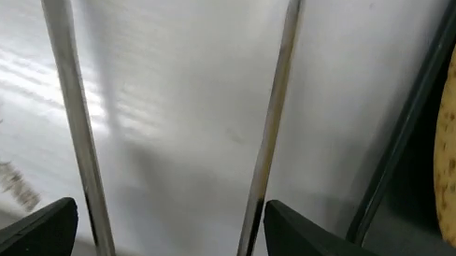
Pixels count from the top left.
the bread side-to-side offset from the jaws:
12.6 centimeters right.
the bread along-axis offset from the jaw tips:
3.0 centimeters.
